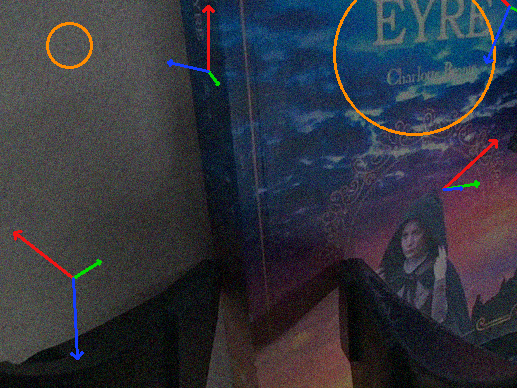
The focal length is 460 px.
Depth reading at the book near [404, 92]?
The depth is 13.8 centimeters.
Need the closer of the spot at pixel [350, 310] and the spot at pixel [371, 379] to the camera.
Should be the spot at pixel [371, 379].
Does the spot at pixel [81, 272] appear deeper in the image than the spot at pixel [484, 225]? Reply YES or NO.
NO.
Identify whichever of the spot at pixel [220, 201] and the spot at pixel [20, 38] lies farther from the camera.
The spot at pixel [220, 201] is more distant.
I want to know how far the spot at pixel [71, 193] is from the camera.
Depth: 12.7 centimeters.
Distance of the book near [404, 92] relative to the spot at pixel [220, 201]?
Just about 6.6 centimeters.
